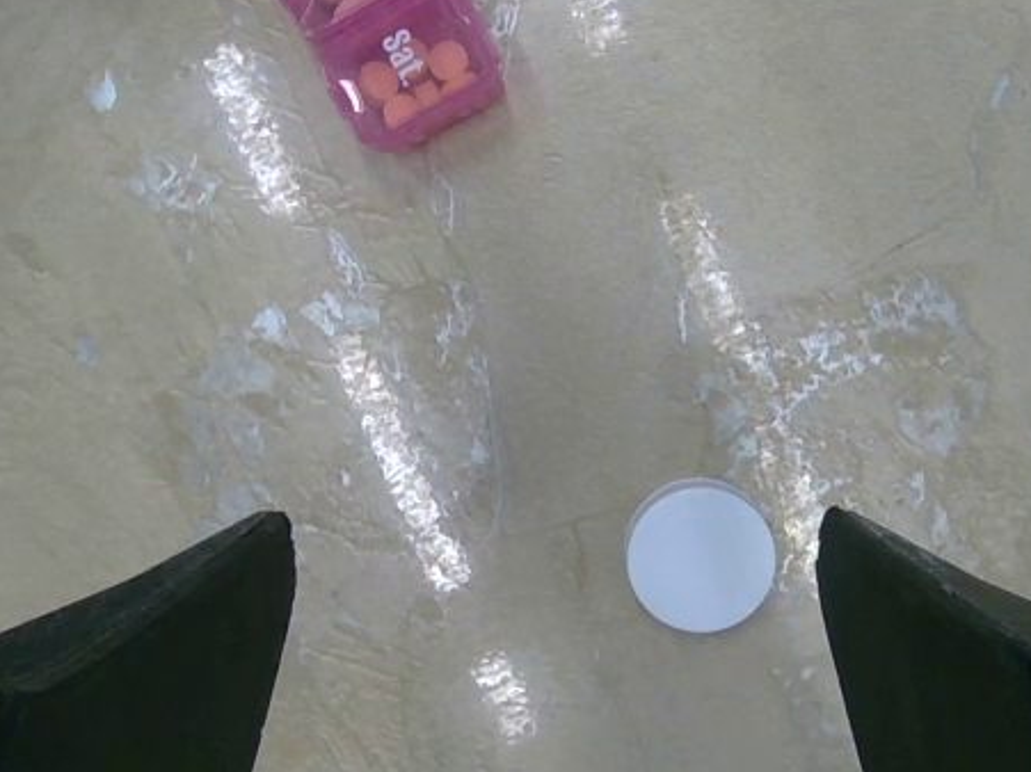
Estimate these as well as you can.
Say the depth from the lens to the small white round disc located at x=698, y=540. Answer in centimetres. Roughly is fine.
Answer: about 23 cm
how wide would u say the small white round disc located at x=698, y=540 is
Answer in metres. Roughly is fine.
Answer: about 0.04 m
